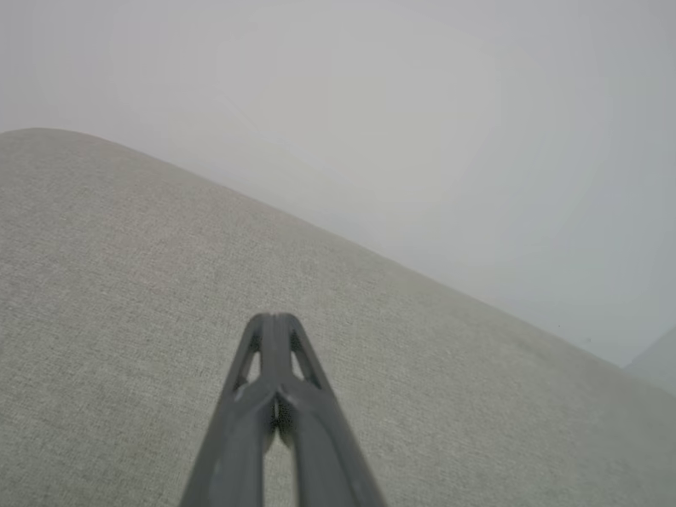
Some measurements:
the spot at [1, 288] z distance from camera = 0.208 m
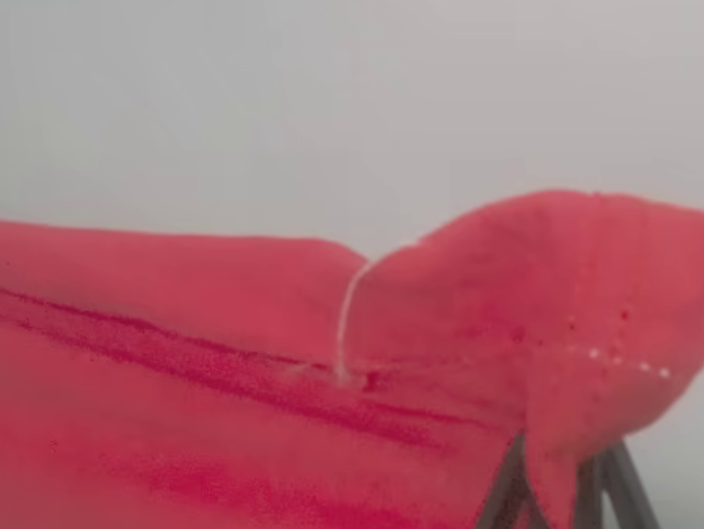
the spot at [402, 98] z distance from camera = 0.502 m
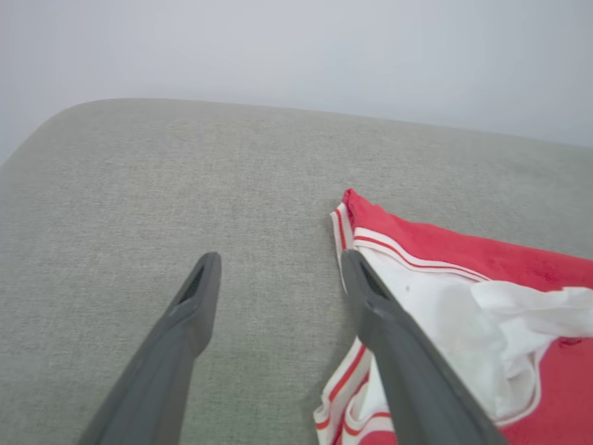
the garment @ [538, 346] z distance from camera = 0.180 m
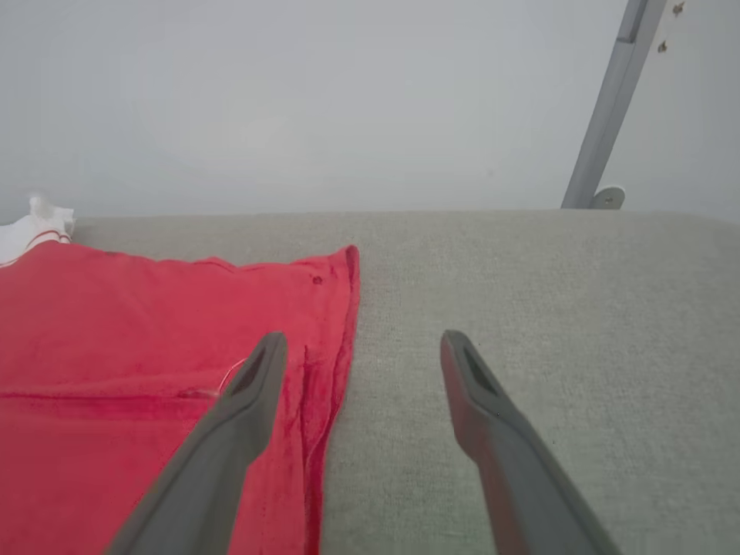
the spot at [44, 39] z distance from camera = 0.404 m
